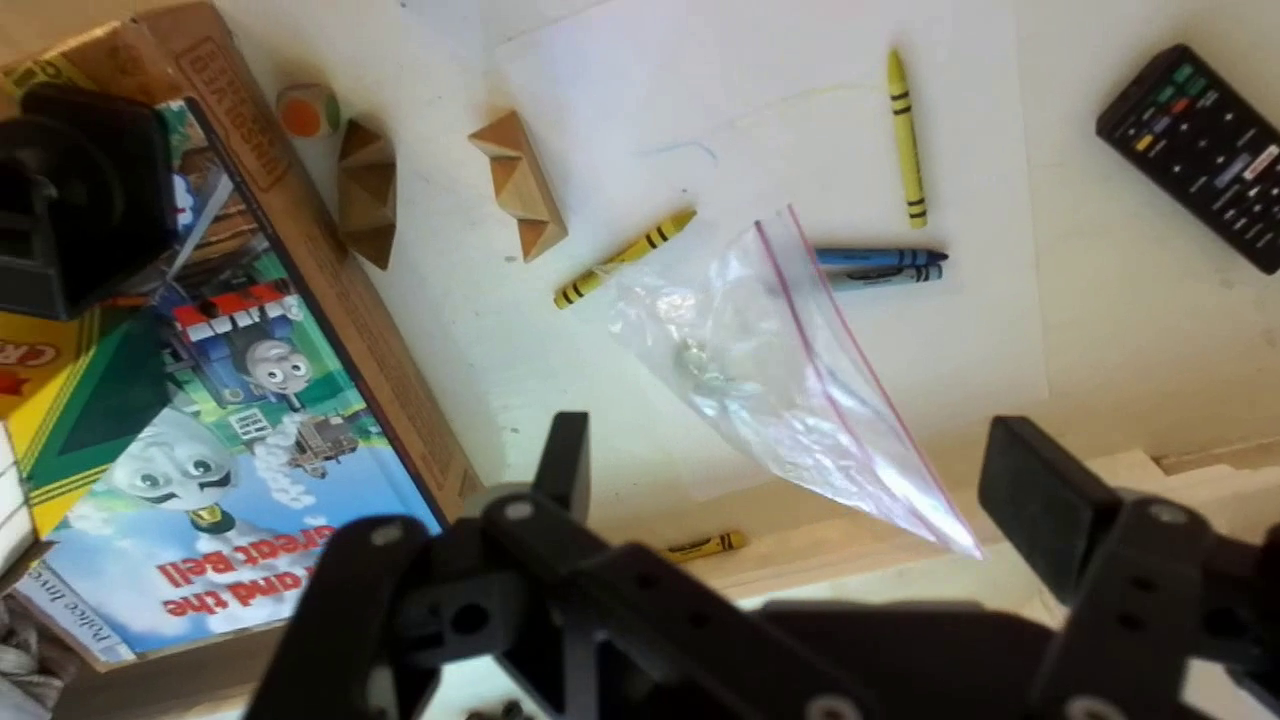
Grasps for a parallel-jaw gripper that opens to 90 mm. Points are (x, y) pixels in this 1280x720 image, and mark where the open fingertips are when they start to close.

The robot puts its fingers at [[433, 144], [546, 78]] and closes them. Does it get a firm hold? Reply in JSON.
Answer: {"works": false, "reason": "slips"}

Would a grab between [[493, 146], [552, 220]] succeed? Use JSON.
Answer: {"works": false, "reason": "too_narrow"}

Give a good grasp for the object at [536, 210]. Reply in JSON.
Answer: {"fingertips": [[481, 198], [566, 169]]}

